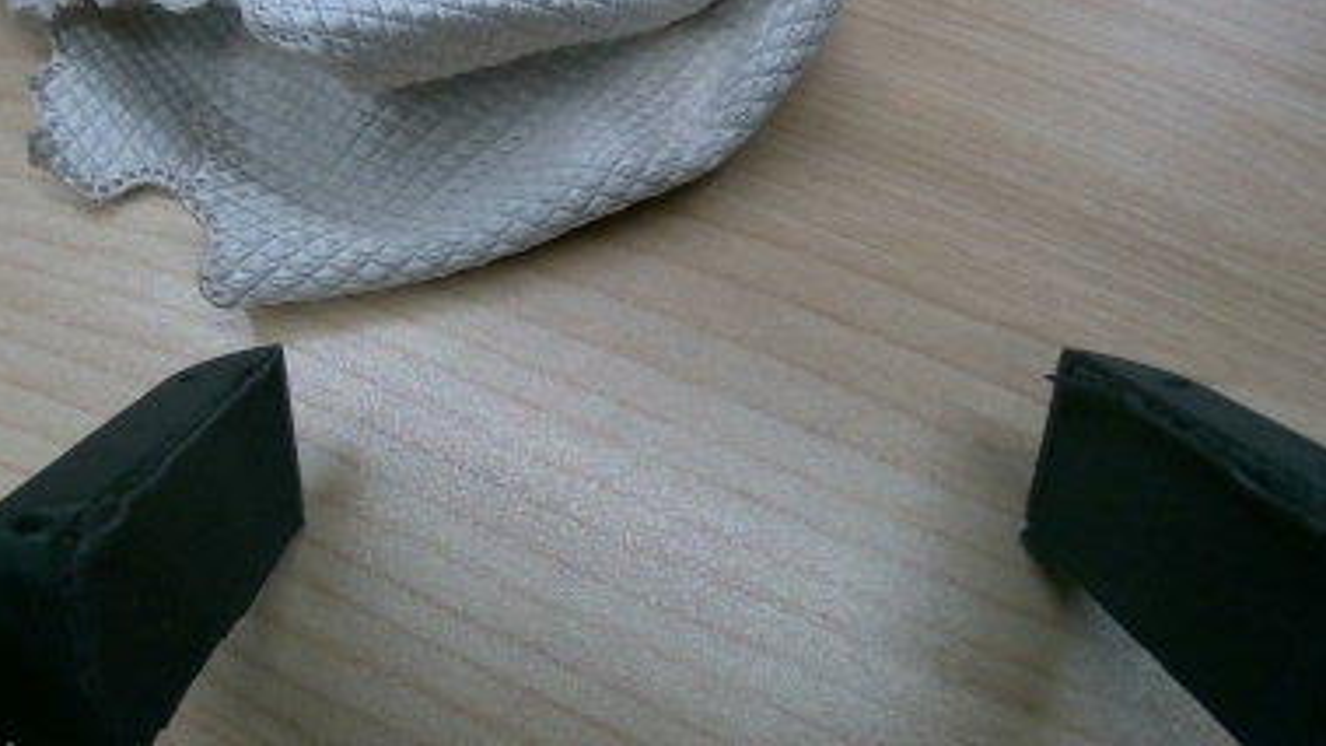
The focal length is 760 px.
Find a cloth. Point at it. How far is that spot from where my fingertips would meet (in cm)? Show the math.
Where the fingertips would meet: pixel (652, 383), depth ≈ 11.2 cm
Cloth: pixel (432, 64), depth ≈ 9.9 cm
Ahead = object depth - fingertip depth = 9.9 - 11.2 = -1.3 cm
Right of the fingertips ≈ -3.0 cm
Down from the fingertips ≈ -4.3 cm
Straight-line distance = √(ahead² + right² + down²) = √((-1.3)² + (-3.0)² + (-4.3)²) = 5.4 cm
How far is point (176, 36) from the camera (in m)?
0.118
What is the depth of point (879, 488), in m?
0.098
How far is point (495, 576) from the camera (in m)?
0.094
